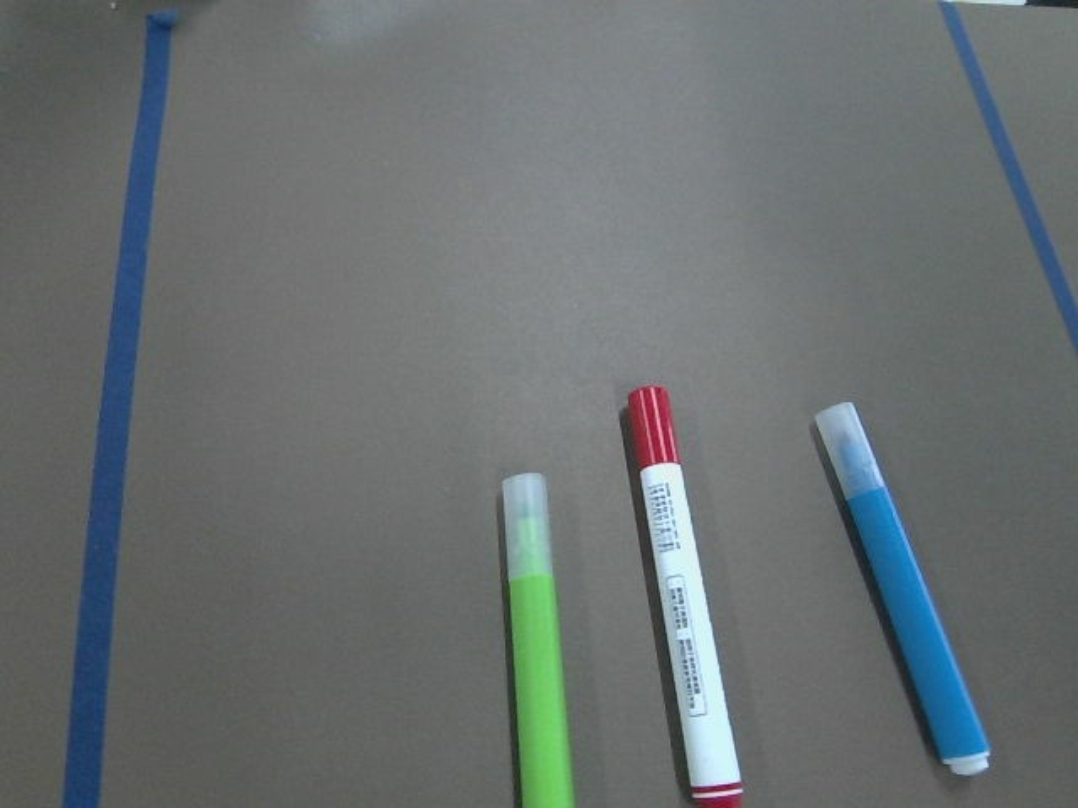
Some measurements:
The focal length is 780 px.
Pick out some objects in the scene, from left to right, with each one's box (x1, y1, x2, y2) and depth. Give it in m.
1. green marker: [502, 473, 574, 808]; 0.242 m
2. red and white marker: [628, 385, 743, 808]; 0.240 m
3. blue marker: [815, 402, 990, 776]; 0.259 m

